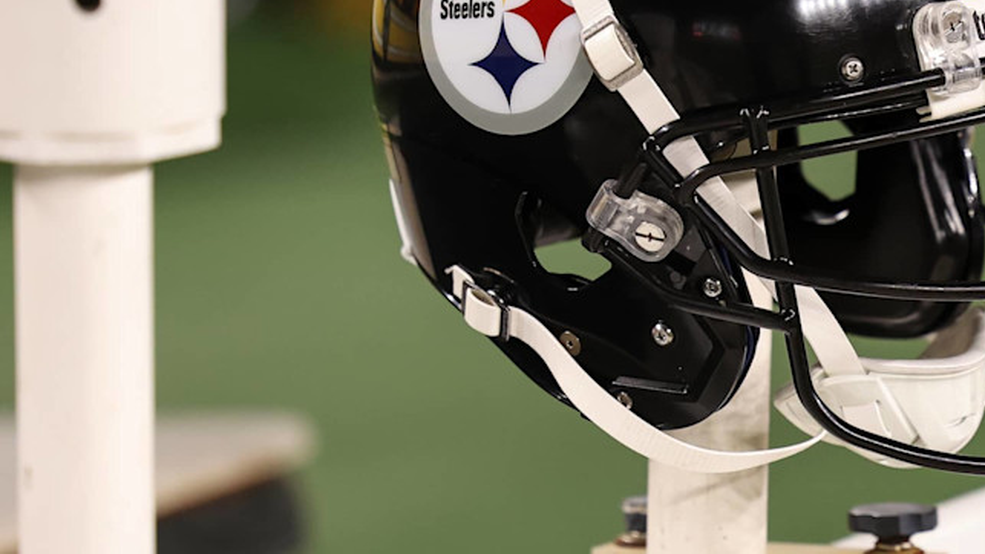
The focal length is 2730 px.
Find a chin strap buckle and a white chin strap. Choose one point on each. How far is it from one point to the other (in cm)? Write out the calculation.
Chin strap buckle: pixel (480, 305), depth: about 105.9 cm
White chin strap: pixel (838, 372), depth: about 102.6 cm
Difference in the image plane: about 13.8 cm
Depth difference = 105.9 - 102.6 = 3.3 cm
Straight-line distance = sqrt(difference in the image plane^2 + depth difference^2) = sqrt(13.8^2 + 3.3^2) = 14.2 cm
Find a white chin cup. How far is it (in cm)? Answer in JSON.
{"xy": [912, 392], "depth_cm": 103.5}
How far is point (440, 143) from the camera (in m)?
1.067
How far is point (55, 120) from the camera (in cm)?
74.2
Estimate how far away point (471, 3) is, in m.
1.042
